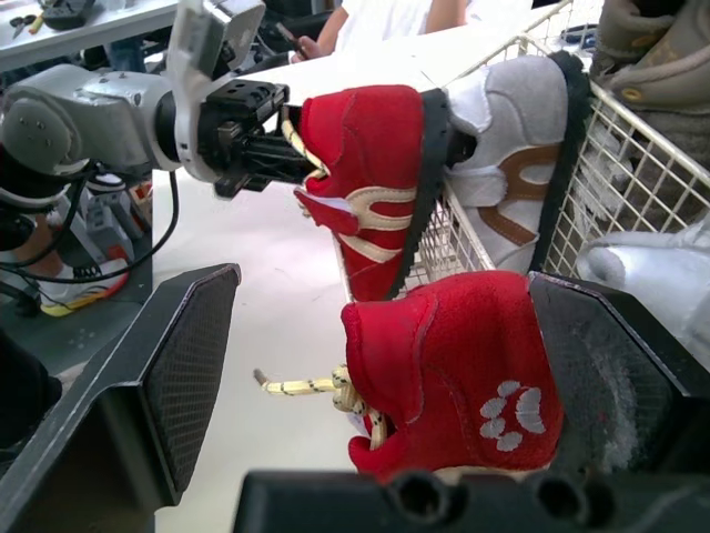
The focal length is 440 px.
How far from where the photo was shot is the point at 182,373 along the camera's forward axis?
70 millimetres

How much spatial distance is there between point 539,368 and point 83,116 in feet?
0.938

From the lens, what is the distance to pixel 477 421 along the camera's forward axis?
119 millimetres

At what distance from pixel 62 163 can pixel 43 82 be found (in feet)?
0.161

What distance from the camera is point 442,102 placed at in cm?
20.6

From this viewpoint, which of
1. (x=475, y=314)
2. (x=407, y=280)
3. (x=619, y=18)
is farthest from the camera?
(x=407, y=280)

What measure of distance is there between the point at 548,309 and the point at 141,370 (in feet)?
0.260

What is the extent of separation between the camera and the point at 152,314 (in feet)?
0.230

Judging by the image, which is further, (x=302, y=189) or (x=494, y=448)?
(x=302, y=189)

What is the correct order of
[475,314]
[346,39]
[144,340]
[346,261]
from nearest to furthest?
[144,340] → [475,314] → [346,261] → [346,39]

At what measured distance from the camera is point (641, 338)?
66 mm

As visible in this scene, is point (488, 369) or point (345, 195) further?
point (345, 195)

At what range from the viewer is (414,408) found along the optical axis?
119 millimetres

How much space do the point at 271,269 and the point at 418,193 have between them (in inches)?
8.10

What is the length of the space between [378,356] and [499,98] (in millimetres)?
156

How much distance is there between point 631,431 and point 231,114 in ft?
0.832

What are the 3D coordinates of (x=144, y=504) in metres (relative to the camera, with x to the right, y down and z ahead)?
(-0.032, 0.036, 0.066)

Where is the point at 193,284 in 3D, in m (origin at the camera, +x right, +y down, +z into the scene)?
(-0.029, 0.003, 0.078)

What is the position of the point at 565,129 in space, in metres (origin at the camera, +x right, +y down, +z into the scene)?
(0.108, -0.072, 0.220)

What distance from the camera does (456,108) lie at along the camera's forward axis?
21.3cm

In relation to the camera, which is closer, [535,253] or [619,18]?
[619,18]

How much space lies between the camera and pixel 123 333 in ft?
0.220

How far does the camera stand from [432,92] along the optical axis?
20.7 cm
